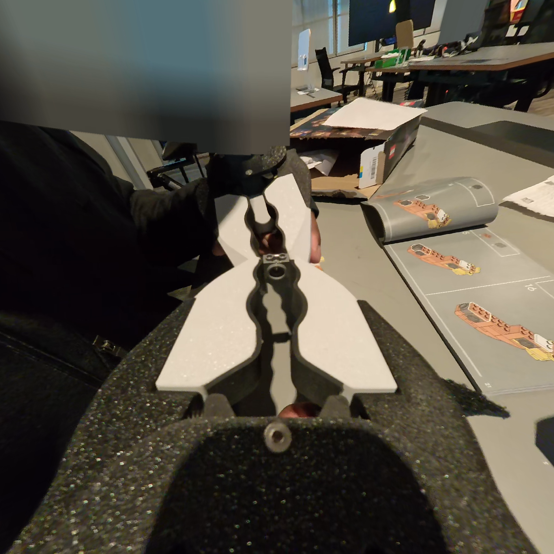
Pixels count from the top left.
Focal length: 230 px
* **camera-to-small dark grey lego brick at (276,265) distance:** 13.8 centimeters
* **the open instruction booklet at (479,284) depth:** 22.9 centimeters
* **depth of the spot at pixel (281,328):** 23.9 centimeters
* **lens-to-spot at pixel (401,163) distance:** 48.1 centimeters
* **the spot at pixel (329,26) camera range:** 483.0 centimeters
